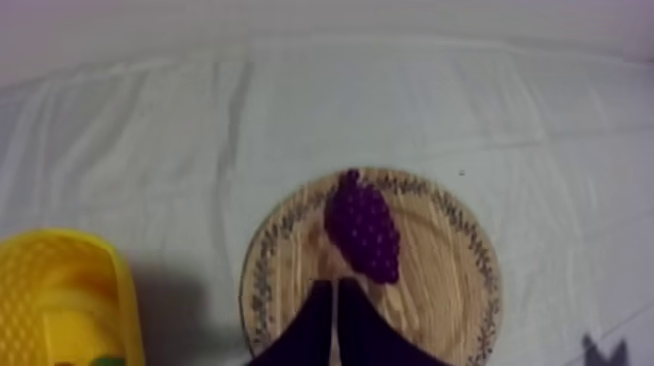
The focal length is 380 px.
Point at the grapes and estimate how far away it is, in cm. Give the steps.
Position in the image: (363, 229)
Opposite edges: (341, 251), (389, 212)
Size in the image = sqrt((389 - 341)^2 + (251 - 212)^2) = 62 px
Real size: about 7.8 cm
Depth = focal length * real size / size in the image = 380 * 7.8 / 62 = 47.8 cm
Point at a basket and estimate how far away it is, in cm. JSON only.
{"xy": [54, 298], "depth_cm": 37.2}
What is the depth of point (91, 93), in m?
0.51
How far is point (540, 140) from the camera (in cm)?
56.9
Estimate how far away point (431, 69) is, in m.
0.63
